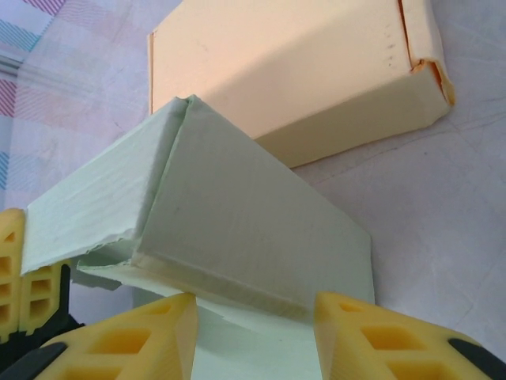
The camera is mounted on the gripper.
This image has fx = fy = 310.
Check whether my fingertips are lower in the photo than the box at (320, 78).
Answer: yes
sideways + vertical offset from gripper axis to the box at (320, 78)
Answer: right 2.4cm, up 6.0cm
